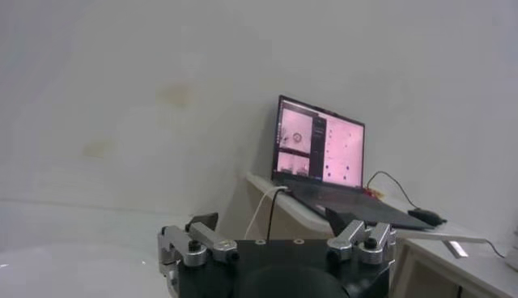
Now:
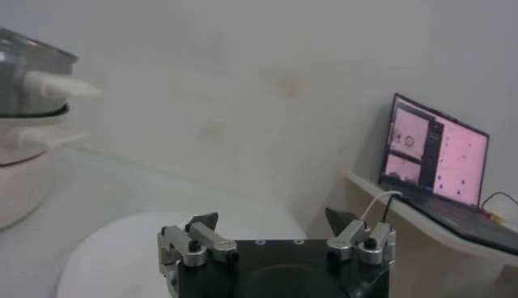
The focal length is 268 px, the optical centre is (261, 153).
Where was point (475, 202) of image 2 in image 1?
[359, 184]
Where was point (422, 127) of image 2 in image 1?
[307, 124]
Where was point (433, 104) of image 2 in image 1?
[317, 102]
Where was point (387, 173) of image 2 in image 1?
[279, 170]
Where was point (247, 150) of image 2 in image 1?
[138, 165]
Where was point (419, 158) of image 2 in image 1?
[308, 152]
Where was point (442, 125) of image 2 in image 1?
[325, 120]
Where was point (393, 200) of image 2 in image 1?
[278, 195]
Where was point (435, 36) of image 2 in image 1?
[308, 41]
